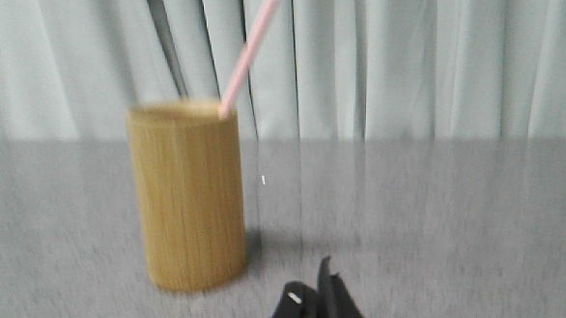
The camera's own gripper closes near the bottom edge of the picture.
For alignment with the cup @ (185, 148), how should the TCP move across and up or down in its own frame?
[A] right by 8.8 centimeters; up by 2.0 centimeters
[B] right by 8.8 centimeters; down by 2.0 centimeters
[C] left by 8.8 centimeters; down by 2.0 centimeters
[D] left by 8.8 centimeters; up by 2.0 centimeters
[C] left by 8.8 centimeters; down by 2.0 centimeters
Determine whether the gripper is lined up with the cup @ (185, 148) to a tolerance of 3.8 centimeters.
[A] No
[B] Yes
[A] No
